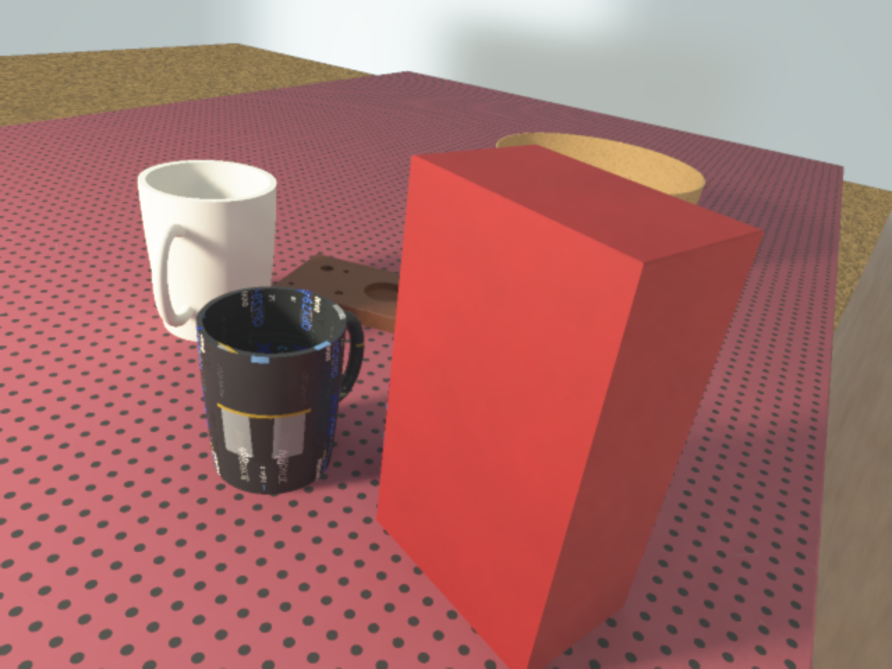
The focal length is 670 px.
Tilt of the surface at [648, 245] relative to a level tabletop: 0°
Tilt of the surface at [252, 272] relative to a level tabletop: 86°
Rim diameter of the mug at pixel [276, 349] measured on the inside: 0.076 metres
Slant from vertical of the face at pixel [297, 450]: 4°
